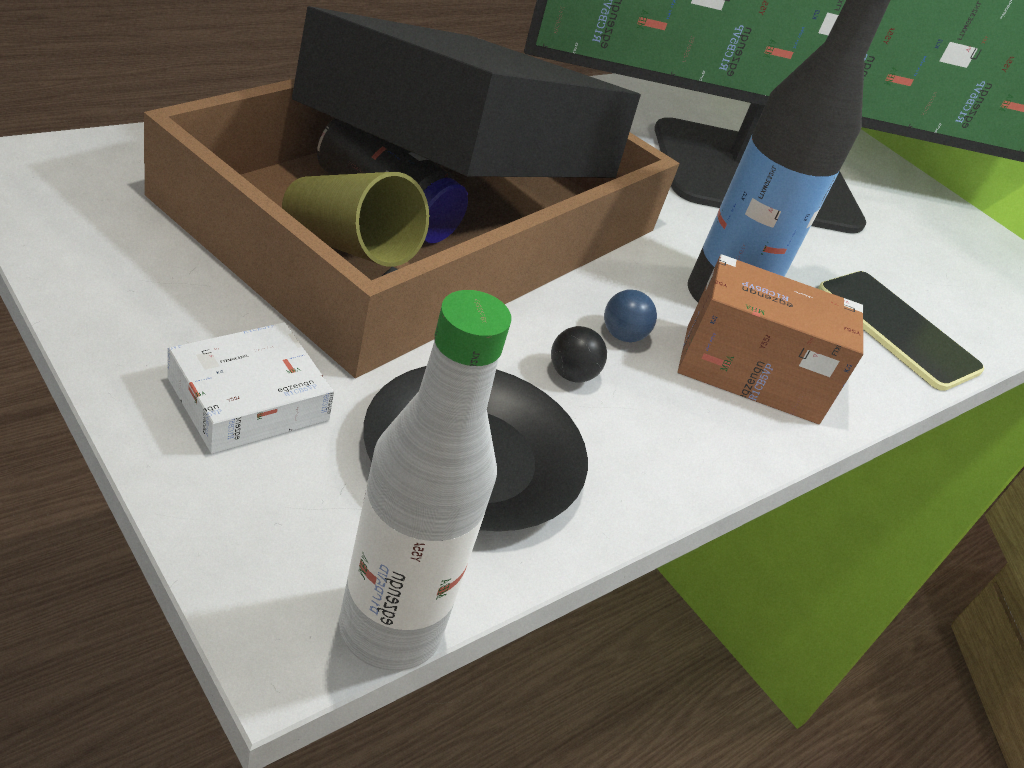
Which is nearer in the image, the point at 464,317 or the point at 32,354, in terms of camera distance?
the point at 464,317

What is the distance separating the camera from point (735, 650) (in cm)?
170.1

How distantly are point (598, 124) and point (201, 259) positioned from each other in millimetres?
340

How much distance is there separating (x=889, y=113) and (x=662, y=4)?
0.914ft

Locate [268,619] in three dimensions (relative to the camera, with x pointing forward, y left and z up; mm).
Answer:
(548, 135, -131)

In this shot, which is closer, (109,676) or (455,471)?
(455,471)

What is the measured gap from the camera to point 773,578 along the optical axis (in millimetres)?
1587

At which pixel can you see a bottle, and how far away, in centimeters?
[427,494], 45.0 centimeters

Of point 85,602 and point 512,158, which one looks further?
point 85,602

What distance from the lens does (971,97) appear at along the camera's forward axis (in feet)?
3.386

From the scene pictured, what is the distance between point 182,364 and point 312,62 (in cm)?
30.3

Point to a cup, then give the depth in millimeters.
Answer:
(380,216), 783 millimeters

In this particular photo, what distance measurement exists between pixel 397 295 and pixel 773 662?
1.200 meters

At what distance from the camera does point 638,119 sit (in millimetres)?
1130

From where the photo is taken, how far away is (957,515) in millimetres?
1295

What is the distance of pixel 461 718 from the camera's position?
150.2 centimetres

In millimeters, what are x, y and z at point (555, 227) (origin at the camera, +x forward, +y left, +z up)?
(798, -35, 126)

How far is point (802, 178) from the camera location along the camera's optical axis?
779 millimetres

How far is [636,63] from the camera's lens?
0.994 metres
